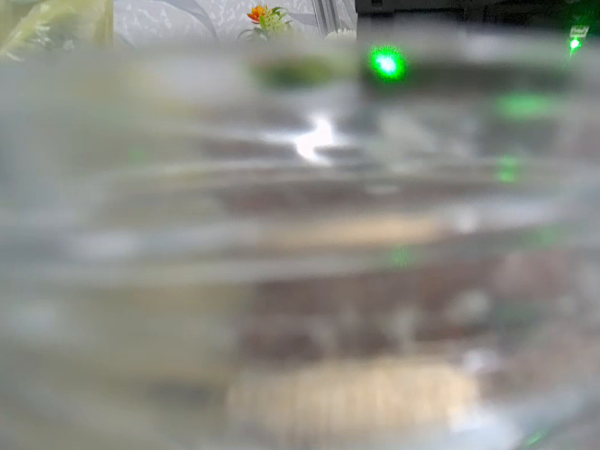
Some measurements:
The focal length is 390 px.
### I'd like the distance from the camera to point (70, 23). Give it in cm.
Approx. 19.4cm.

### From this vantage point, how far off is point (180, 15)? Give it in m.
Approx. 0.610m.

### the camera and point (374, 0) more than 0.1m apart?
Yes.

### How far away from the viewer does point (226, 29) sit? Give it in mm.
Approx. 667mm.

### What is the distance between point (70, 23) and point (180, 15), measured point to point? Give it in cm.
Approx. 46.7cm.

